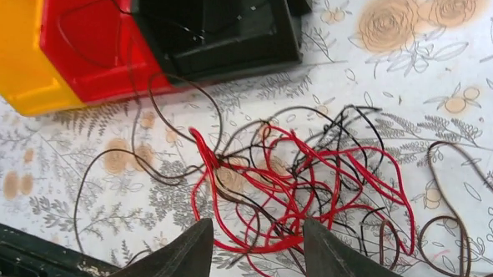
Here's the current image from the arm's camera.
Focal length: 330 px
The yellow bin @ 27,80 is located 402 millimetres from the end effector's fingertips.
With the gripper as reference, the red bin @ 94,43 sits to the left.
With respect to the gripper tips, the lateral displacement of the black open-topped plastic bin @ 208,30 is 48 millimetres to the left.
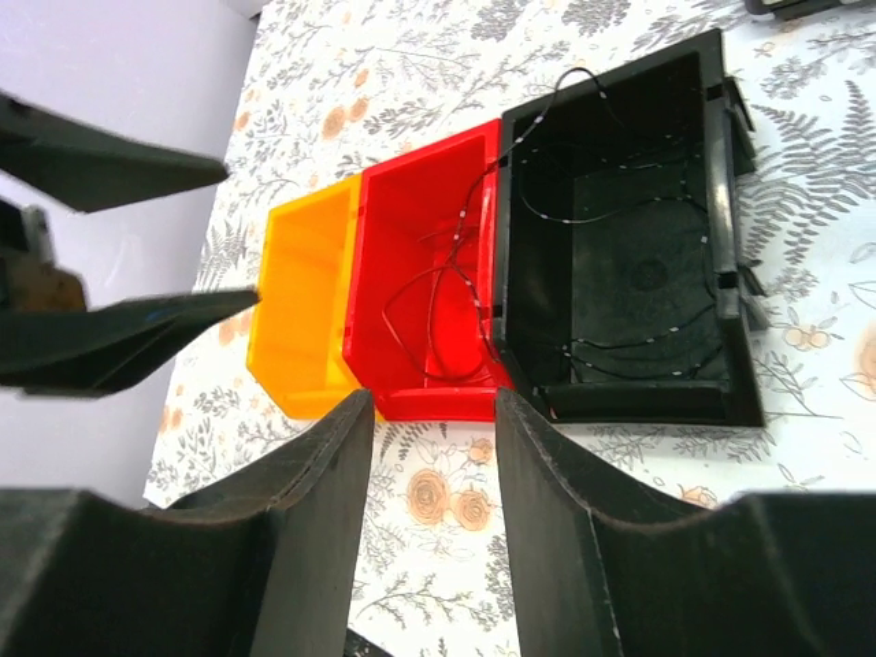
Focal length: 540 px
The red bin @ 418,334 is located 264 millimetres from the end effector's fingertips.
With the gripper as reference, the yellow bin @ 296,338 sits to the left.
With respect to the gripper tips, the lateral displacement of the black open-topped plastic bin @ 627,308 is 114 millimetres to the right.
